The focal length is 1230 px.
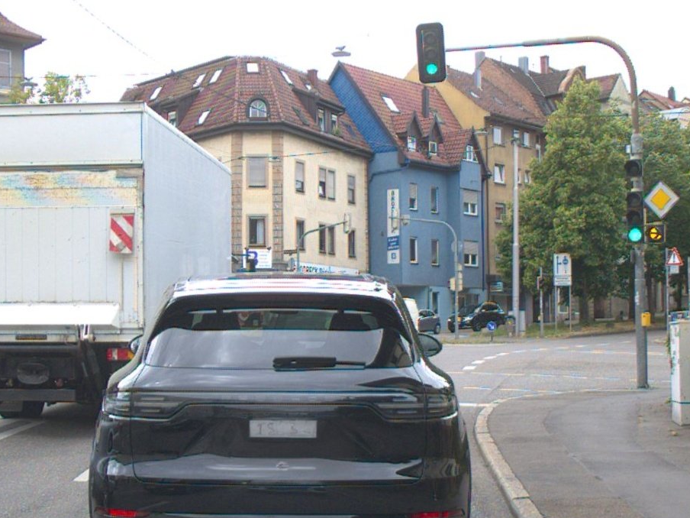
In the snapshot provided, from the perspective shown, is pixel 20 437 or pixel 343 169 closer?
pixel 20 437

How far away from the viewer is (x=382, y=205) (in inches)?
3117

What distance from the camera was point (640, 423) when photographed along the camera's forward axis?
13.6 metres

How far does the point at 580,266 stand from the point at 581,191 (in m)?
3.79

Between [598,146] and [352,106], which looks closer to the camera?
[598,146]

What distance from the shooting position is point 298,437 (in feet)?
18.7

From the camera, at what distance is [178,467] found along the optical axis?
570 centimetres

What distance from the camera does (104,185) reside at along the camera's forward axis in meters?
13.3

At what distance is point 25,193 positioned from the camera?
13331 millimetres

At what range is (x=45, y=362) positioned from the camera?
528 inches

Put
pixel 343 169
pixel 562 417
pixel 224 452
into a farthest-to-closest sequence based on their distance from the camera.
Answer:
pixel 343 169, pixel 562 417, pixel 224 452

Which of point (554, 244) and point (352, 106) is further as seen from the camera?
point (352, 106)

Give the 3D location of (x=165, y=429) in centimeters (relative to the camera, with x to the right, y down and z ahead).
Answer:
(-87, 79, 592)

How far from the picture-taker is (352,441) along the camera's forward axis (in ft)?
18.6

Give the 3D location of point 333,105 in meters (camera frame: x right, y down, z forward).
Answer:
(-0.71, -8.82, 75.17)

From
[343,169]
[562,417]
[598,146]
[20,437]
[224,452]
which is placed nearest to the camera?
[224,452]

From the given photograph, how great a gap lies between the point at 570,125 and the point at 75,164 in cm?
5539

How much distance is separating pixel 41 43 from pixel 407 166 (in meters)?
28.2

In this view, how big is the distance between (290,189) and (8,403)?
183 ft

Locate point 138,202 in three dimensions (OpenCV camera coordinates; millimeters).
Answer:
(-2236, -587, 13253)

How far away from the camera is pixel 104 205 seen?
13256mm

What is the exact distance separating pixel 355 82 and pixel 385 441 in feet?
248

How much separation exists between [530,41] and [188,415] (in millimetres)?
17204
